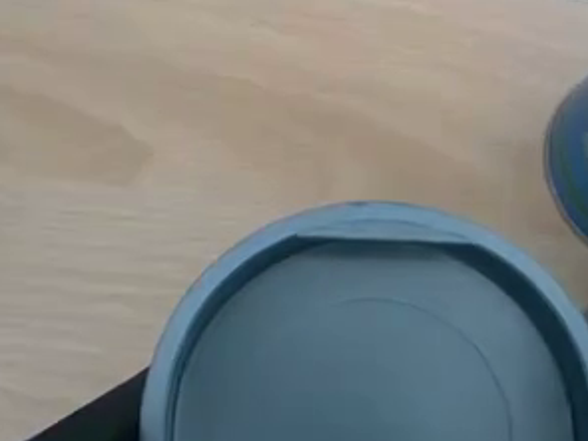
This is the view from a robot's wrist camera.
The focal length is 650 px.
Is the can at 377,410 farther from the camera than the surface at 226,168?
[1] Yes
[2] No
[2]
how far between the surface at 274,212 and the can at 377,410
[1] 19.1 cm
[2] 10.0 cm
[2]
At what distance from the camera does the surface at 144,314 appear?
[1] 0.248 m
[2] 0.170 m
[2]
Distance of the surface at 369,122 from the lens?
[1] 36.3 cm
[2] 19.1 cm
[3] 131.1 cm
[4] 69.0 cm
[2]
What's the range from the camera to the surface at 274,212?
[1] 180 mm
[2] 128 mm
[1]
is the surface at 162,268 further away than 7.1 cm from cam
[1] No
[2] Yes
[2]
